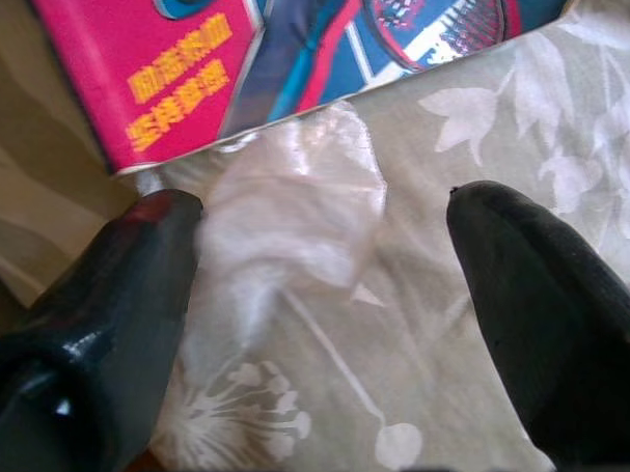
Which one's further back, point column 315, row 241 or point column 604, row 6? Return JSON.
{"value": "point column 604, row 6"}

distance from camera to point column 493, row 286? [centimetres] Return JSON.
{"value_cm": 8.0}

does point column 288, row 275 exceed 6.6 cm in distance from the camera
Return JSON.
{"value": true}

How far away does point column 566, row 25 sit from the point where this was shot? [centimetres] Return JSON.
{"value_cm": 14.9}

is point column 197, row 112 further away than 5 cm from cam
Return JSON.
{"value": true}

